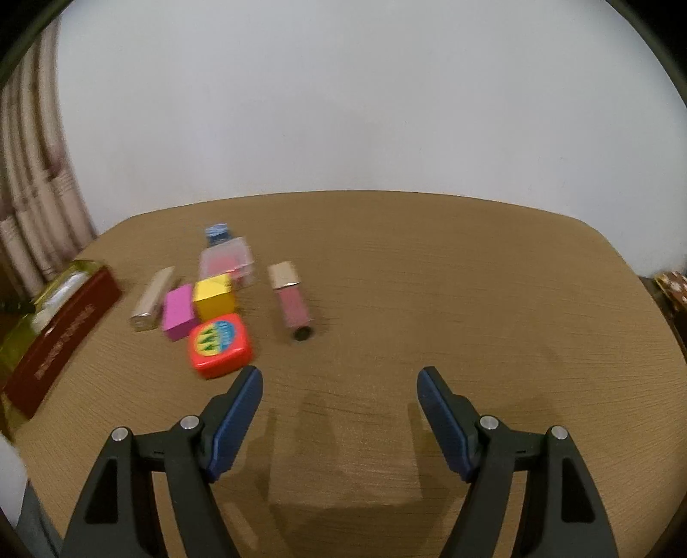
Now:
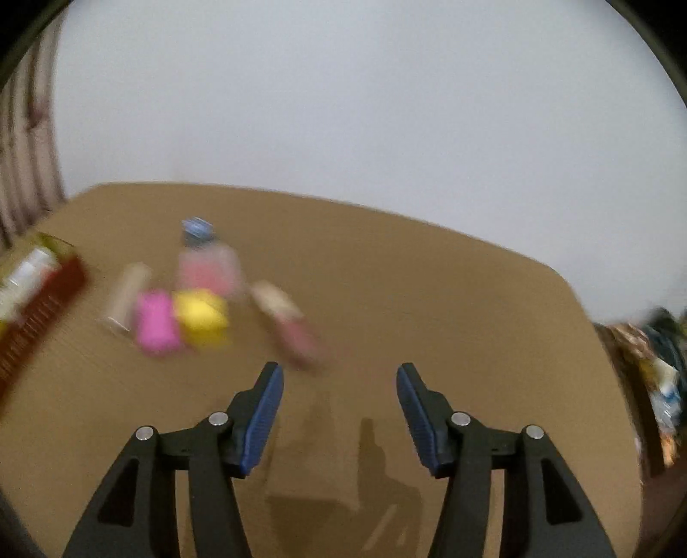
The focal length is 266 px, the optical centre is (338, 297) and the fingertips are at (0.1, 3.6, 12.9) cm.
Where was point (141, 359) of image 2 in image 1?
[165, 344]
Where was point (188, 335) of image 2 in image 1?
[207, 314]
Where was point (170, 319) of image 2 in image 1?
[191, 304]
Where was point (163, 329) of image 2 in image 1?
[185, 314]
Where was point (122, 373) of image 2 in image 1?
[148, 357]
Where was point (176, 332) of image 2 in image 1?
[196, 314]
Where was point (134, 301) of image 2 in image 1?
[160, 298]
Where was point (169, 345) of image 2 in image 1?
[190, 326]
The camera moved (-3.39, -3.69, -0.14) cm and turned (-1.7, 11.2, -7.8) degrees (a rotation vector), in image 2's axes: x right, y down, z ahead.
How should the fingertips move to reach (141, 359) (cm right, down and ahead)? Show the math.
Same point in image 1: (165, 344)
Lens distortion: too large to triangulate
Estimated depth ≈ 16.2 cm
Right of the camera ≈ -15.4 cm
Down from the camera ≈ 4.8 cm
From the fingertips = (right, down, depth) - fingertips = (-15.4, 4.8, 16.2) - (0.1, 3.6, 12.9) = (-15.5, 1.2, 3.3) cm
Between the fingers? no
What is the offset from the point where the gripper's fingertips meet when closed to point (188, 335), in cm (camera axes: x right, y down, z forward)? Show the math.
Same point in image 1: (207, 314)
Lens distortion: large, but it has little effect on this depth
Without the rotation = (207, 314) rotated by (1.7, -11.2, 7.8) degrees = (134, 284)
Disparity in x = 134 - 188 = -54 px
Pixels from centre = 134 - 338 = -204 px
Depth = (focal length × move right - pixels from centre × move ahead) / disparity = (266 × (-3.39) - (-204) × (-0.14)) / (-54) = (-901.74 - 28.56) / (-54) = -930.3 / (-54) = 17.2 cm
Right of the camera ≈ -11.1 cm
Down from the camera ≈ 2.8 cm
From the fingertips = (right, down, depth) - fingertips = (-11.1, 2.8, 17.2) - (0.1, 3.6, 12.9) = (-11.2, -0.8, 4.3) cm
Between the fingers? no
